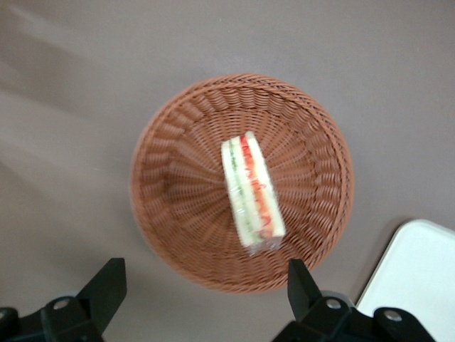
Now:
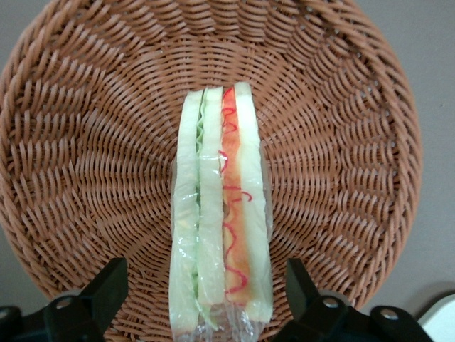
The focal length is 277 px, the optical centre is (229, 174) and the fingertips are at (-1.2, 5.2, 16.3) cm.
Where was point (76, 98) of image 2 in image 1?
[163, 158]
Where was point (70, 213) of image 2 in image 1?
[168, 221]
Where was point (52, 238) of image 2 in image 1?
[164, 235]
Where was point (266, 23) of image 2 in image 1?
[254, 99]
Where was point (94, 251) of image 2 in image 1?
[184, 240]
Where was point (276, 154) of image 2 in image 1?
[275, 164]
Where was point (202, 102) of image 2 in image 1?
[231, 146]
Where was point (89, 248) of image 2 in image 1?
[182, 239]
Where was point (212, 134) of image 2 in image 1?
[241, 162]
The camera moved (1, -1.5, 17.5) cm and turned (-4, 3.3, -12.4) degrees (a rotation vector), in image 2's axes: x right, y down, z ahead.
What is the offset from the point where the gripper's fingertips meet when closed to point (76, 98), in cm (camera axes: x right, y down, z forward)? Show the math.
Same point in image 1: (163, 158)
Lens distortion: small
Corrected for the turn = (163, 158) rotated by (4, -3.3, 12.4) degrees = (153, 122)
Parallax in x = 153 - 76 = 77 px
Pixels from centre = 153 - 229 = -76 px
Depth = (focal length × move right - pixels from centre × move ahead) / parallax = (277 × 1 - (-76) × 17.5) / 77 = (277 - (-1330)) / 77 = 1607 / 77 = 20.9 cm
Right of the camera ≈ -11.7 cm
Down from the camera ≈ -5.8 cm
Offset = (right, down, depth) - fingertips = (-11.7, -5.8, 20.9) - (-1.2, 5.2, 16.3) = (-10.5, -11.0, 4.6) cm
Is that point where the fingertips would close? no
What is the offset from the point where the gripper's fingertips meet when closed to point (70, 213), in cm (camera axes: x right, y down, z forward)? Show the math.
Same point in image 1: (168, 221)
Lens distortion: small
Corrected for the turn = (168, 221) rotated by (4, -3.3, 12.4) degrees = (145, 186)
Parallax in x = 145 - 70 = 75 px
Pixels from centre = 145 - 229 = -84 px
Depth = (focal length × move right - pixels from centre × move ahead) / parallax = (277 × 1 - (-84) × 17.5) / 75 = (277 - (-1470)) / 75 = 1747 / 75 = 23.3 cm
Right of the camera = (x - centre x) × depth / focal length = (70 - 229) × 23.3 / 277 = -13.4 cm
Down from the camera = (y - centre y) × depth / focal length = (213 - 174) × 23.3 / 277 = 3.3 cm
Offset = (right, down, depth) - fingertips = (-13.4, 3.3, 23.3) - (-1.2, 5.2, 16.3) = (-12.2, -1.9, 7.0) cm
Is that point where the fingertips would close? no
